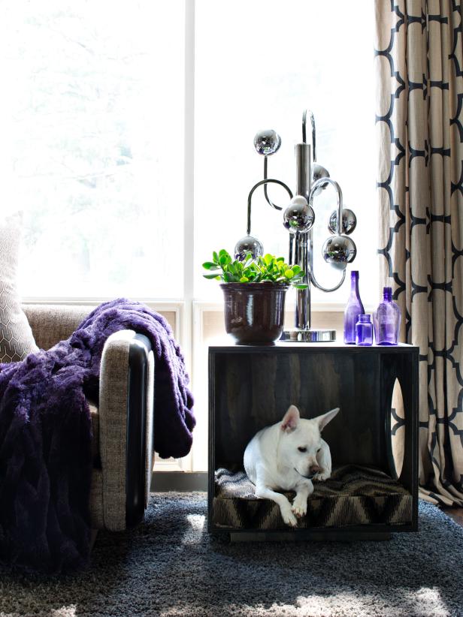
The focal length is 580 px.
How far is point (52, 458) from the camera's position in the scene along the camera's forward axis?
1.45m

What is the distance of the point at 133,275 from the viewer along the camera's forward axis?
2.61 meters

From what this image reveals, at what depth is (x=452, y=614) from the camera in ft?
4.30

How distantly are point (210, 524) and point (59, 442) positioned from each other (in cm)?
52

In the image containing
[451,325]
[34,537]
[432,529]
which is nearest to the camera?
[34,537]

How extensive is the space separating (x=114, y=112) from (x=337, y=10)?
1.08 meters

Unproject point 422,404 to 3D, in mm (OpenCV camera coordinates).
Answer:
(738, 374, 2248)

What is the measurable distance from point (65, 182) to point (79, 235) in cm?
24

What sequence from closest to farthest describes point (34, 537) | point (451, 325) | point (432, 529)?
point (34, 537)
point (432, 529)
point (451, 325)

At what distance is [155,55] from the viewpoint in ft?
8.38

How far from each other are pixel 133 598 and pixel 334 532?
0.63 m

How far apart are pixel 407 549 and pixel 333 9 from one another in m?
2.19

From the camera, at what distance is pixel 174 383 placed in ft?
5.79

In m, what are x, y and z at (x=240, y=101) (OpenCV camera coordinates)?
(0.04, -0.91, 2.56)

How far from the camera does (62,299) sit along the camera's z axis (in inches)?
97.0

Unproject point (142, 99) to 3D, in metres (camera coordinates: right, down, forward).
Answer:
(-0.39, -0.92, 2.56)

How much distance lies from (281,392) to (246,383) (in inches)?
5.2

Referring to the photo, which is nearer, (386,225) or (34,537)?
(34,537)

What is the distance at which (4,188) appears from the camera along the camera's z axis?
2.58 metres

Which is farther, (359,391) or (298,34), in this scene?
(298,34)

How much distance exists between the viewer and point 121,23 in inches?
99.8

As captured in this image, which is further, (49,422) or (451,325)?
(451,325)

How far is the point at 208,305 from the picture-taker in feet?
8.05
